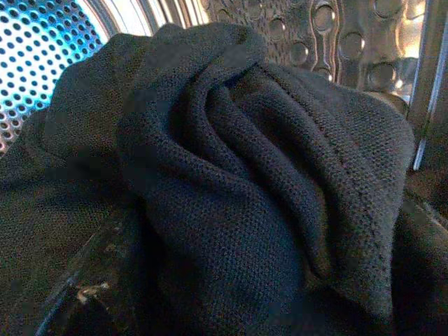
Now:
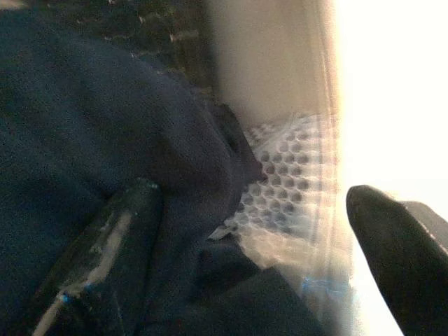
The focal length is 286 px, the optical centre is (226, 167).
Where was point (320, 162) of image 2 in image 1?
out of view
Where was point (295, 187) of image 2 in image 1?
out of view
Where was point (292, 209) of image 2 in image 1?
out of view
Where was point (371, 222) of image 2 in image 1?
on the gripper
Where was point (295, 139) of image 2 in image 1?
out of view
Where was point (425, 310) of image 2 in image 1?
on the gripper
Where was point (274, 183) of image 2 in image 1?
out of view
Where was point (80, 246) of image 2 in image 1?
on the gripper
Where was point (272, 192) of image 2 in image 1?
out of view
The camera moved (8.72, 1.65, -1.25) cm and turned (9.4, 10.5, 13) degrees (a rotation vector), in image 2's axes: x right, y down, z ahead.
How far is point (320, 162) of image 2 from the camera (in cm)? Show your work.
Same point in image 1: out of view, so can't triangulate
Estimated depth ≈ 14.3 cm
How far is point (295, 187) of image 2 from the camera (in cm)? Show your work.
Same point in image 1: out of view, so can't triangulate
Estimated depth ≈ 14.2 cm
